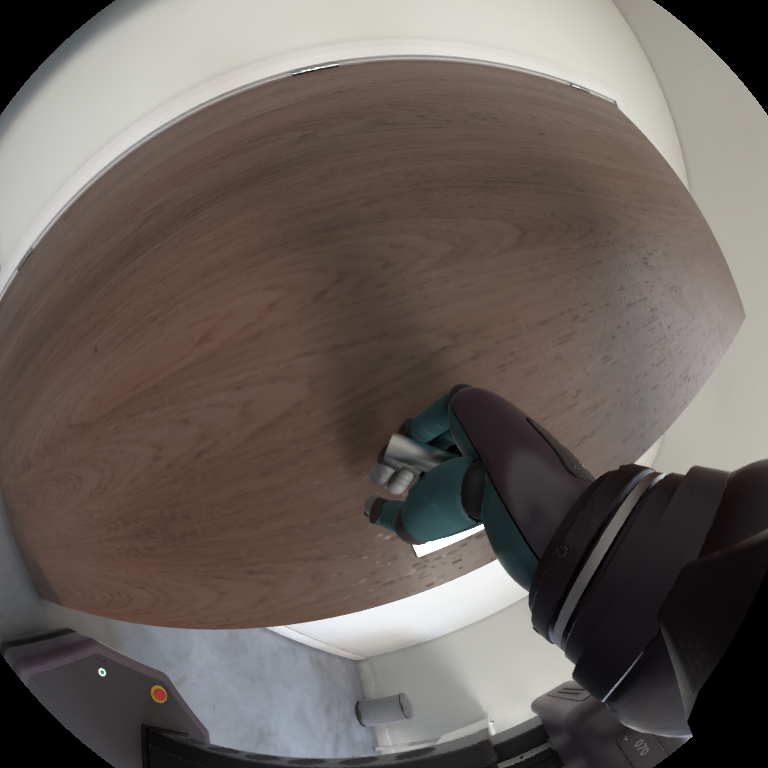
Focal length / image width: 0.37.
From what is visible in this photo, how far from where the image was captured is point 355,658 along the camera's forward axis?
1550 millimetres

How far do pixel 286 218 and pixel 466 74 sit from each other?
1.691 ft

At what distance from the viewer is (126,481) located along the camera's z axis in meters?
0.199

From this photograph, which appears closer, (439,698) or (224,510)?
(224,510)

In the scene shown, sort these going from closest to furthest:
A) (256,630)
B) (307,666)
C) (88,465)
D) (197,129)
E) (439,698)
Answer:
(88,465)
(197,129)
(256,630)
(307,666)
(439,698)

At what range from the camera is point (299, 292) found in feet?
0.745

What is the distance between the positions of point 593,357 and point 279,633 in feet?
5.883

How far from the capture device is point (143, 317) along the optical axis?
0.218 m

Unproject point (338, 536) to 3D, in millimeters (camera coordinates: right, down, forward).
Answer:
(-37, 125, 207)

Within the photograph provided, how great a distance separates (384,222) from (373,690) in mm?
2852

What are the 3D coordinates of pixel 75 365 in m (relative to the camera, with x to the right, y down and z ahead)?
(-0.400, -0.024, 0.207)

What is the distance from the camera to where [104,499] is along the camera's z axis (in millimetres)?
193

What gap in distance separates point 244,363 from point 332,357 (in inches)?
3.03

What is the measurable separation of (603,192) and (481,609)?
7.706 ft

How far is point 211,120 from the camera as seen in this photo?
0.256 m

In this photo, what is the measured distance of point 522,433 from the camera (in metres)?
0.090

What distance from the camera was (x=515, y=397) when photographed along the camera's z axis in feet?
0.739

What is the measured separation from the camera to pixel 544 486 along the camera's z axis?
0.068 m

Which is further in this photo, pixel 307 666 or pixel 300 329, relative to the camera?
pixel 307 666

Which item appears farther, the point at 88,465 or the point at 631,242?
the point at 631,242

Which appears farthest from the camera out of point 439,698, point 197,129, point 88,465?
point 439,698

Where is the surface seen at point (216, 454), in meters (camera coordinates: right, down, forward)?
(-0.144, 0.061, 0.209)

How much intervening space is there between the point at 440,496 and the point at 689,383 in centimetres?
45.8
